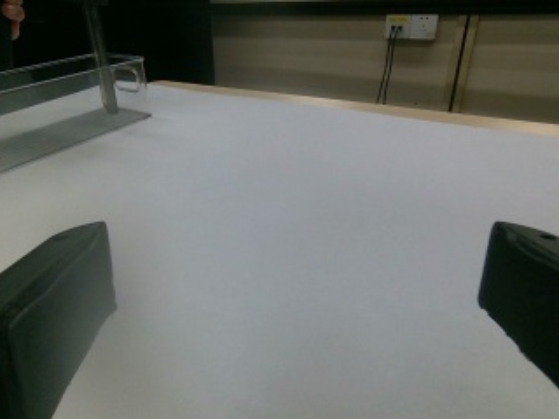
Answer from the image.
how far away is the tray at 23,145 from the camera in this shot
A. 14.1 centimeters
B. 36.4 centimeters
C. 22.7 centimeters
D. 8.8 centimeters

B

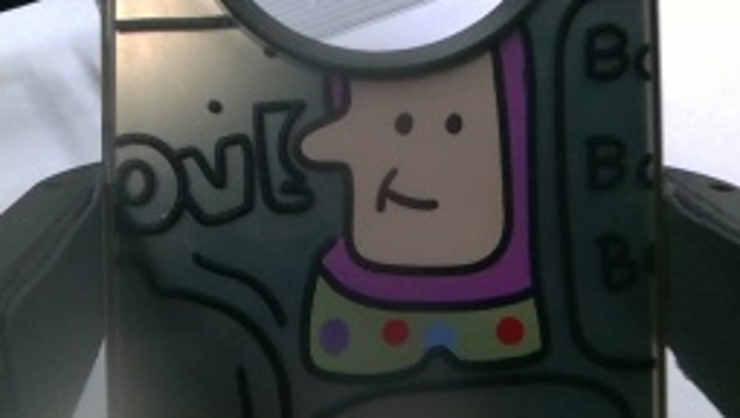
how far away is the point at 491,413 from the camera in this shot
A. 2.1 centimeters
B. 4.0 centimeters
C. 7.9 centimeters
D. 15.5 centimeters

C

